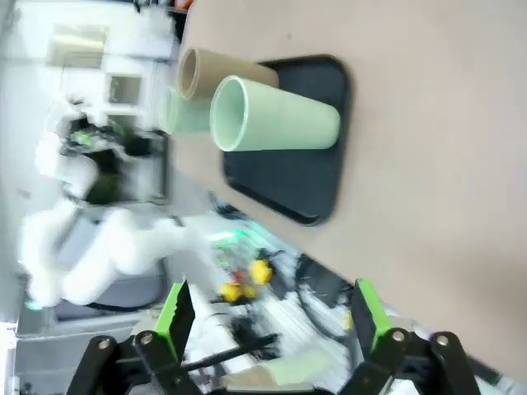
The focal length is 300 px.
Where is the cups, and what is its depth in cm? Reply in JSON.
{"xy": [276, 115], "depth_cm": 32.0}
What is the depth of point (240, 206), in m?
0.639
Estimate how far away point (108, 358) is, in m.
0.083
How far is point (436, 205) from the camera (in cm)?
29.2
